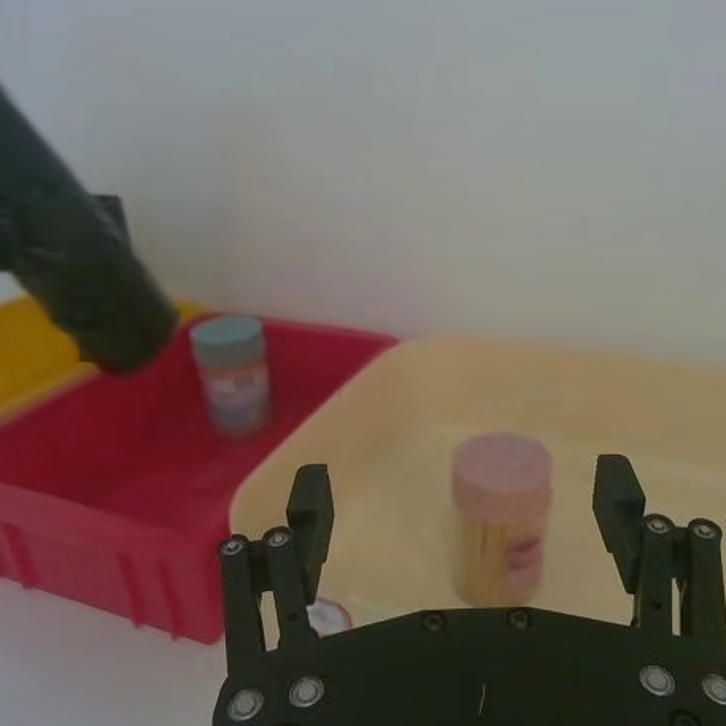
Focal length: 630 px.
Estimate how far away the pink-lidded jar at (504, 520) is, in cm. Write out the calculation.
Physical span: about 4.3 cm
Edges: (456, 520), (545, 520)
Span in the image = 545 - 456 = 89 px
Depth = focal length * physical span / span in the image = 630 * 4.3 / 89 = 30.4 cm
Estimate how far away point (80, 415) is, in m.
0.40
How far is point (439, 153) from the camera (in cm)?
41.9
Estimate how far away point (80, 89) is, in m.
0.49
